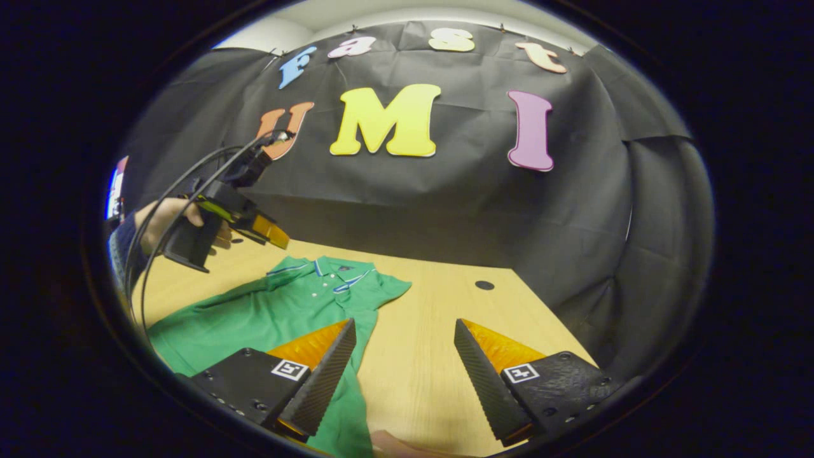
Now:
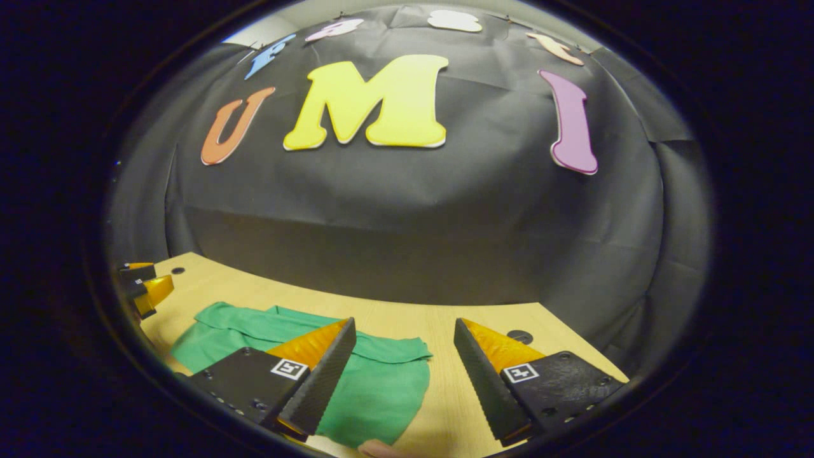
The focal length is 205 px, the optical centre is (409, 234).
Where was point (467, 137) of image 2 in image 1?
[449, 148]
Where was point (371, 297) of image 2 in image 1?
[387, 252]
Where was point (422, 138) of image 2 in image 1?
[421, 151]
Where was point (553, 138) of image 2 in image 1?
[511, 146]
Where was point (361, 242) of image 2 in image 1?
[383, 214]
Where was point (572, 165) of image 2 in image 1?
[526, 165]
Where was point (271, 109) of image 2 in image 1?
[315, 122]
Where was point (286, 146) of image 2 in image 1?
[332, 152]
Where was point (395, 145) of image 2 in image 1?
[405, 155]
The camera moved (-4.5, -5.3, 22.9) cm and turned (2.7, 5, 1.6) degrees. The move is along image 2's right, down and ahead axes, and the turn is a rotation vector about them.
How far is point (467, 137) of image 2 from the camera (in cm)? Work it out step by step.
In image 1: (449, 148)
Lens distortion: too large to triangulate
Estimated depth ~ 32.1 cm
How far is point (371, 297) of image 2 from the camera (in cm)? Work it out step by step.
In image 1: (387, 252)
Lens distortion: too large to triangulate
Estimated depth ~ 41.0 cm
